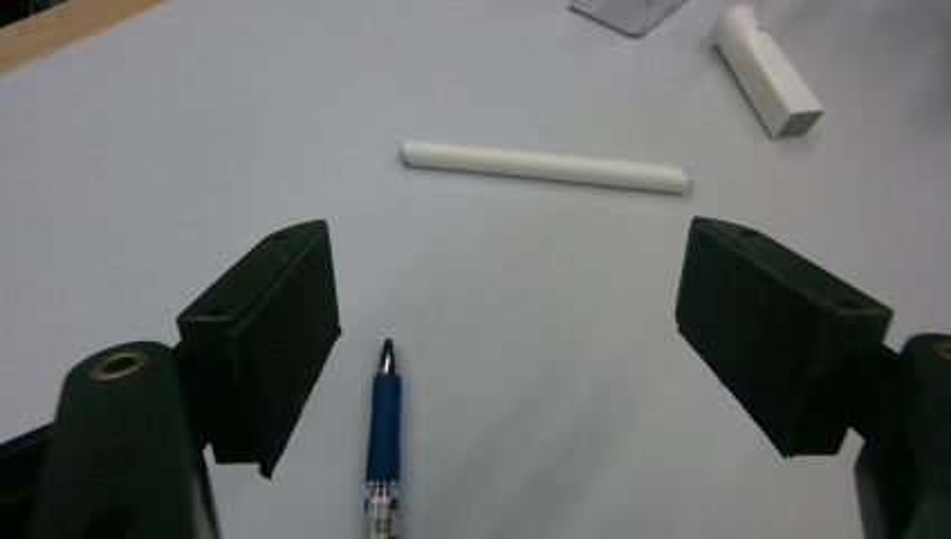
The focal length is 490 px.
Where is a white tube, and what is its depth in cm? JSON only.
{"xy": [624, 174], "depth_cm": 24.2}
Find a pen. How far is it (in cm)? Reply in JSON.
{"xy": [382, 506], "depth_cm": 16.9}
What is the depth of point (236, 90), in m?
0.29
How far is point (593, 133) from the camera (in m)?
0.27
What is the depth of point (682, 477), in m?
0.18
